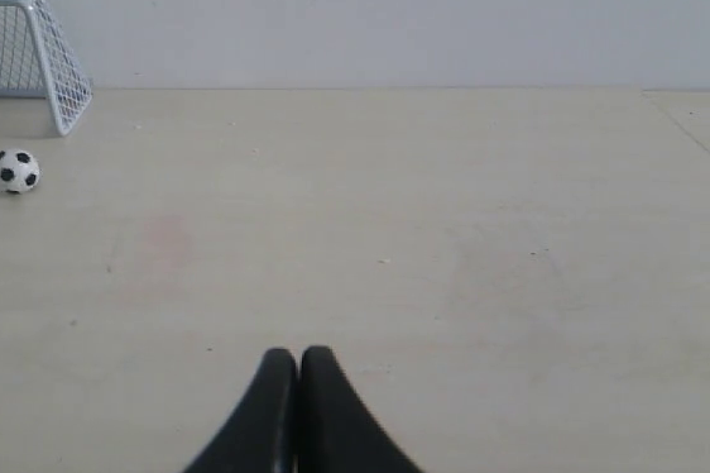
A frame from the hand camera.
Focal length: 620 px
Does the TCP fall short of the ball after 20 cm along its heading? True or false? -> true
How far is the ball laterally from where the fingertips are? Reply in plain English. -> From here, 21.7 cm to the left.
